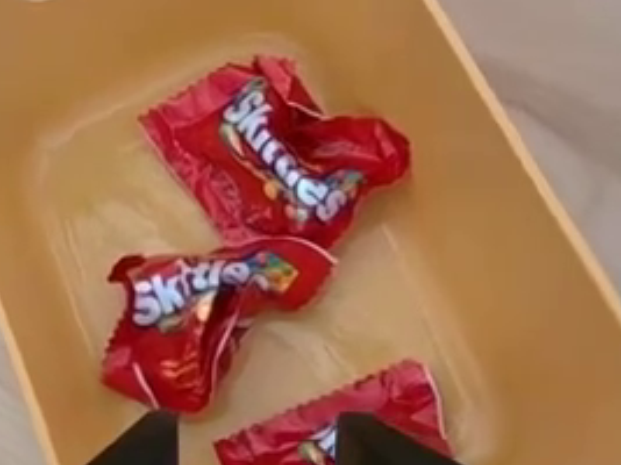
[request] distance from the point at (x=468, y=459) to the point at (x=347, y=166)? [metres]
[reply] 0.098
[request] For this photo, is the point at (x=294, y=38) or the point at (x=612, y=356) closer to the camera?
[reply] point at (x=612, y=356)
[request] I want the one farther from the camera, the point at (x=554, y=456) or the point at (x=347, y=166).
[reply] point at (x=347, y=166)
